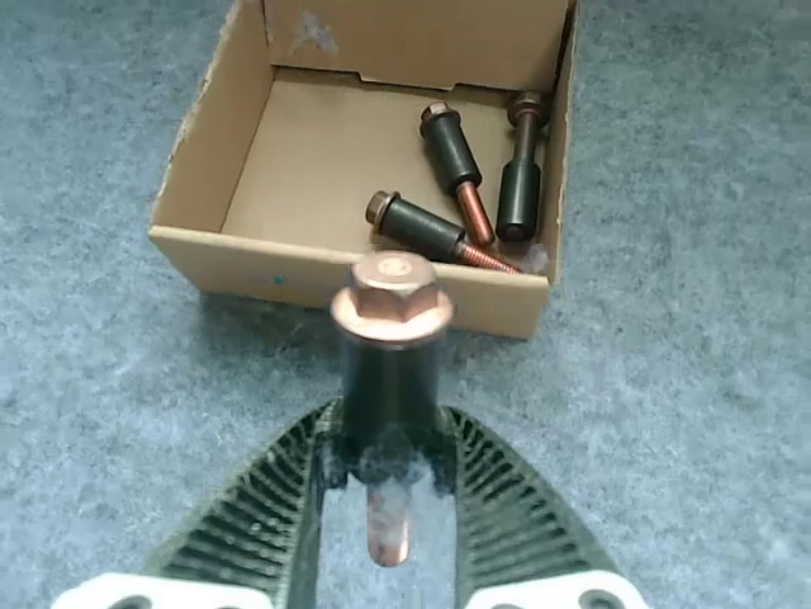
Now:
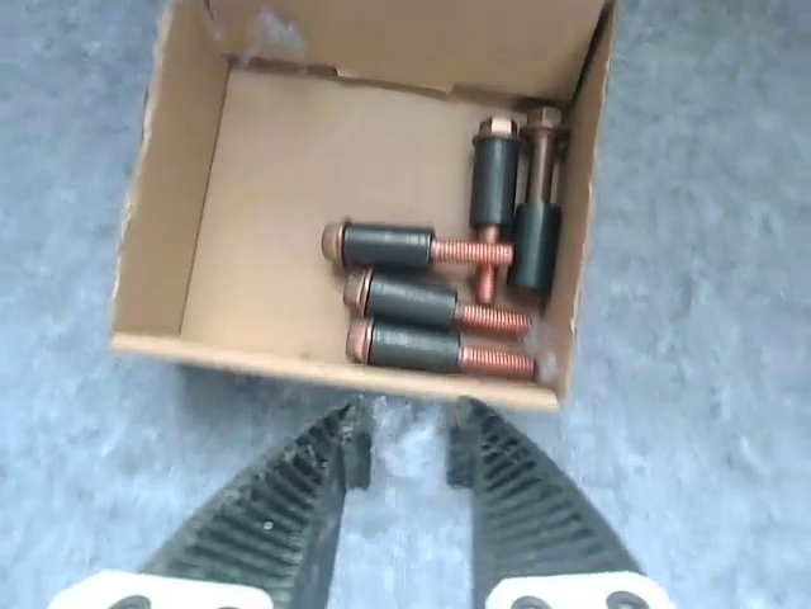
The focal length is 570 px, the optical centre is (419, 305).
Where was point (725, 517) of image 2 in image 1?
[728, 444]
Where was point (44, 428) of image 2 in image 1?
[64, 361]
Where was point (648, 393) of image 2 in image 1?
[638, 329]
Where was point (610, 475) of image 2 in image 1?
[609, 409]
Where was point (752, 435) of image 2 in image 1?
[744, 368]
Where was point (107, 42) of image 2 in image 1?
[173, 64]
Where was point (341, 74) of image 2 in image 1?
[363, 79]
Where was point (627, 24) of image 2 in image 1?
[595, 51]
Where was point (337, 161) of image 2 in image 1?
[356, 144]
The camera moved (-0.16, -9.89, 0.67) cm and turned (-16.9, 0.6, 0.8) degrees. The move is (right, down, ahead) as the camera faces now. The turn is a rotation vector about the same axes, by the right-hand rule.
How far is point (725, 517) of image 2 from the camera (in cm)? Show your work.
In image 1: (728, 444)
Lens distortion: small
With the camera's turn undone = (728, 444) rotated by (16.9, -0.6, -0.8) degrees = (713, 269)
Disparity in y = 269 - 517 = -248 px
Pixels from centre = 269 - 305 = -36 px
Depth = (focal length × move down - pixels from centre × move ahead) / disparity = (570 × (-9.89) - (-36) × 0.67) / (-248) = (-5637.3 - (-24.12)) / (-248) = -5613.18 / (-248) = 22.6 cm
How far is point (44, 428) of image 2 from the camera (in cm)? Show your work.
In image 1: (64, 361)
Lens distortion: small
With the camera's turn undone = (64, 361) rotated by (16.9, -0.6, -0.8) degrees = (50, 196)
Disparity in y = 196 - 428 = -232 px
Pixels from centre = 196 - 305 = -109 px
Depth = (focal length × move down - pixels from centre × move ahead) / disparity = (570 × (-9.89) - (-109) × 0.67) / (-232) = (-5637.3 - (-73.03)) / (-232) = -5564.27 / (-232) = 24.0 cm
